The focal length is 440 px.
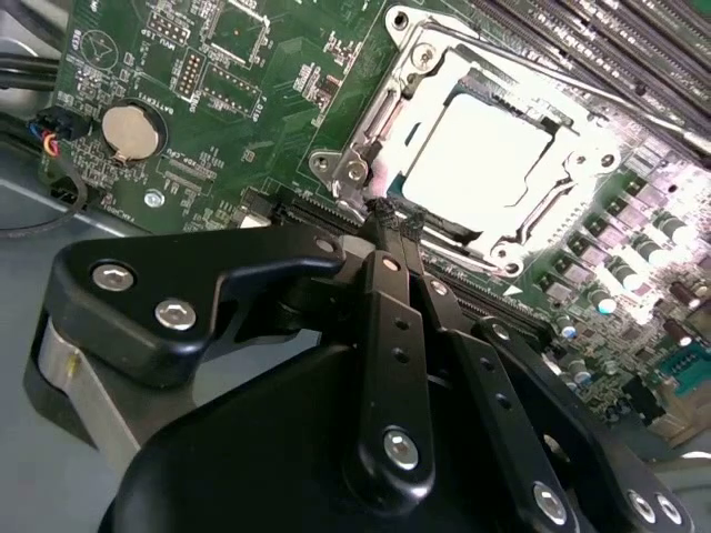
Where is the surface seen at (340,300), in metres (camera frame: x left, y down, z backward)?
(0.003, 0.009, -0.111)

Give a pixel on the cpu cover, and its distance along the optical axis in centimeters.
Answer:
[366, 123], 15.7 centimeters

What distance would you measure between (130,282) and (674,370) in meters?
0.25

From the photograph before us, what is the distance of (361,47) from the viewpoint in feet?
0.49

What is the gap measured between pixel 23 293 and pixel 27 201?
50 mm

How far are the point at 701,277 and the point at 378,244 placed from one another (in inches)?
6.25

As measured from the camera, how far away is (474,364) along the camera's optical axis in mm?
90

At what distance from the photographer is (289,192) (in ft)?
0.57

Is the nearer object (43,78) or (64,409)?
(64,409)

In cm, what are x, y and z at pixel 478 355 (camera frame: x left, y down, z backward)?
(-2.7, 2.0, -9.4)

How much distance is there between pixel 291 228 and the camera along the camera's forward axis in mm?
113

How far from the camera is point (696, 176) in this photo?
0.557 feet

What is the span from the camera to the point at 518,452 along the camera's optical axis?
7.1 centimetres

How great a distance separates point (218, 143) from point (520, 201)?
0.384 feet

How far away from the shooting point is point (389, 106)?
0.497 feet

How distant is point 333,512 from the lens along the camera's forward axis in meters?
0.06

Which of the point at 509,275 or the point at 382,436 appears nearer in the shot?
the point at 382,436

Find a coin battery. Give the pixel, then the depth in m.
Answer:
(133, 128), 0.157 m

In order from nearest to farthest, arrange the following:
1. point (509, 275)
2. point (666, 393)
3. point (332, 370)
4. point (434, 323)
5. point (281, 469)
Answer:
point (281, 469)
point (332, 370)
point (434, 323)
point (509, 275)
point (666, 393)
